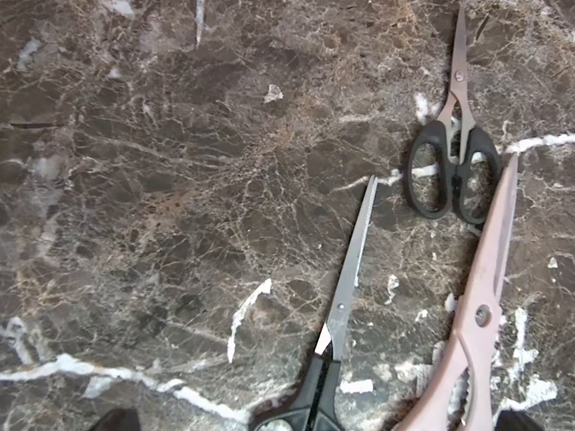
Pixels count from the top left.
What's the depth to the pale pink scissors at [462, 375]?
a: 207 mm b: 432 mm
a
What is the distance between the camera and point [57, 245]?
a: 406 mm b: 186 mm c: 39 mm d: 85 mm
b
What depth would a depth sensor at the camera report for point [360, 156]?
a: 119 mm b: 208 mm
b
In this picture, how far from the camera is point [274, 367]?
a: 459 mm b: 130 mm c: 198 mm d: 301 mm
c
What distance separates point [95, 293] from the camera?
a: 412 mm b: 904 mm c: 85 mm d: 188 mm
d
What is the direct line distance between point [57, 245] and the pale pink scissors at [462, 375]?
a: 213 mm b: 463 mm
a
Estimate depth: point [46, 159].
a: 187 mm b: 343 mm
a
